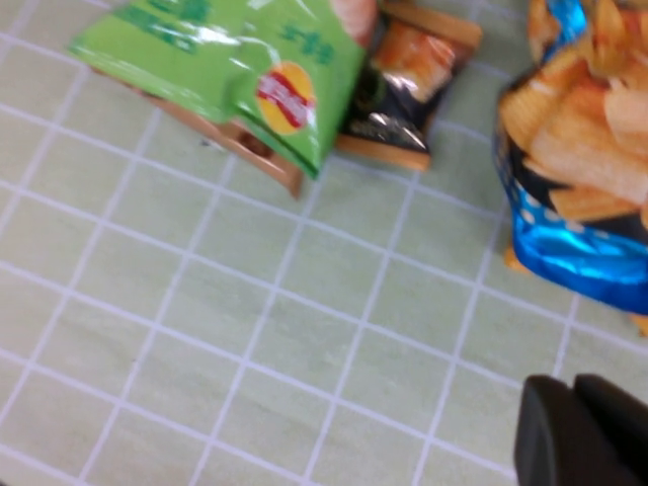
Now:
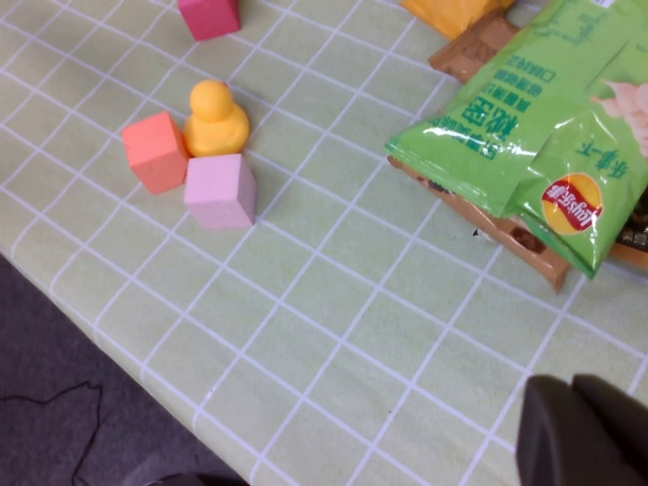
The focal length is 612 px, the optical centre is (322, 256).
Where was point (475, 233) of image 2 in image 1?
[204, 143]
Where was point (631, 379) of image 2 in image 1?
[374, 276]
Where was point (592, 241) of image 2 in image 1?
[312, 139]
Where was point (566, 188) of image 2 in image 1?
[277, 81]
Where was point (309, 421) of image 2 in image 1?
[42, 392]
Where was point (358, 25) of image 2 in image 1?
out of view
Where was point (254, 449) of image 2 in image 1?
out of view
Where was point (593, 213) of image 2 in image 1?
[308, 107]
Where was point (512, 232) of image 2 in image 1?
[239, 138]
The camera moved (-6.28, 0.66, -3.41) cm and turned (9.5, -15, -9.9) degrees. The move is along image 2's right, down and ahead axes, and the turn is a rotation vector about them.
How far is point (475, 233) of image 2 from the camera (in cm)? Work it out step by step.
Same point in image 1: (204, 143)
Lens distortion: small
Without the rotation = (204, 143) rotated by (-9.5, 15, 9.9) degrees = (378, 242)
Shift in x = 378 - 475 = -97 px
Pixels from centre = 378 - 322 = 56 px
Depth = (focal length * move right - pixels from centre * move ahead) / shift = (612 * (-6.28) - 56 * (-3.41)) / (-97) = (-3843.36 - (-190.96)) / (-97) = -3652.4 / (-97) = 37.7 cm
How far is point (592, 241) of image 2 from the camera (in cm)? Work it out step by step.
Same point in image 1: (312, 139)
Lens distortion: small
Without the rotation = (312, 139) rotated by (-9.5, 15, 9.9) degrees = (486, 254)
Shift in x = 486 - 592 = -106 px
Pixels from centre = 486 - 322 = 164 px
Depth = (focal length * move right - pixels from centre * move ahead) / shift = (612 * (-6.28) - 164 * (-3.41)) / (-106) = (-3843.36 - (-559.24)) / (-106) = -3284.12 / (-106) = 31.0 cm
